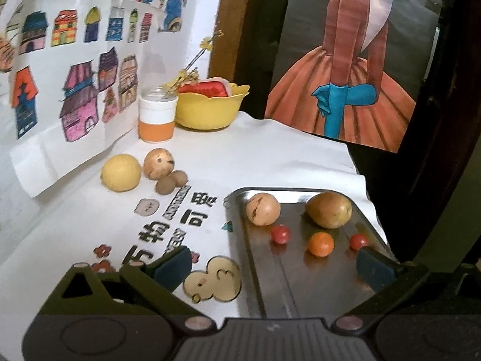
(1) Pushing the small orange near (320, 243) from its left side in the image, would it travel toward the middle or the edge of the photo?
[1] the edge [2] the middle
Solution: 1
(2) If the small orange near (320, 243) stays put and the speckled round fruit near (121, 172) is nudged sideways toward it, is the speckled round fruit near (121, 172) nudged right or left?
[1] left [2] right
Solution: 2
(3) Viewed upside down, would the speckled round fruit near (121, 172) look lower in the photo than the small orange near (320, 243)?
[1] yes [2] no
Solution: 1
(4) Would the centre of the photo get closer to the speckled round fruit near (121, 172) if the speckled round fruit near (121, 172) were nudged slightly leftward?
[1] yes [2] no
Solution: 2
